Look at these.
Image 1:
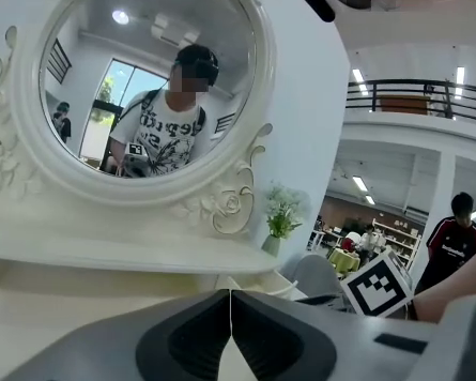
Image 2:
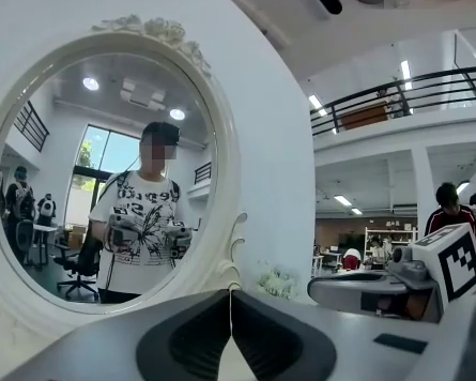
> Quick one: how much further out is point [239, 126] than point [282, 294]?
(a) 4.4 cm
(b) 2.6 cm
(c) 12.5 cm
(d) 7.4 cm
(c) 12.5 cm
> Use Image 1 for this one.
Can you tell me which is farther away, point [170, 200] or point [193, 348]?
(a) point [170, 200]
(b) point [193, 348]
(a) point [170, 200]
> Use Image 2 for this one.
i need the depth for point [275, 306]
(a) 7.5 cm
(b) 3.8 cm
(a) 7.5 cm
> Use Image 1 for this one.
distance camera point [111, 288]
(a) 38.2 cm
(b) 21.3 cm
(b) 21.3 cm
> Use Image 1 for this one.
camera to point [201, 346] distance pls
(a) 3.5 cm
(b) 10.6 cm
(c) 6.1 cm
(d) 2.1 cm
(c) 6.1 cm
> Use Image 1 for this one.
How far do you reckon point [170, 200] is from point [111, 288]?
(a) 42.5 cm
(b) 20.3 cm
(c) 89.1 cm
(b) 20.3 cm
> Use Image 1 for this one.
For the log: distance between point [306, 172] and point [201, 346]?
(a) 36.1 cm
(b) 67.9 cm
(b) 67.9 cm
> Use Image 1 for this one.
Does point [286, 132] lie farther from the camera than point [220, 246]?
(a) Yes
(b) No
(a) Yes
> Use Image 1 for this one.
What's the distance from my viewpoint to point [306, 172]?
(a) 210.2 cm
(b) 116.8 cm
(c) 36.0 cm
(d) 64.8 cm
(d) 64.8 cm
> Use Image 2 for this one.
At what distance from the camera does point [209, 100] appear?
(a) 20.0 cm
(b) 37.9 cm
(b) 37.9 cm
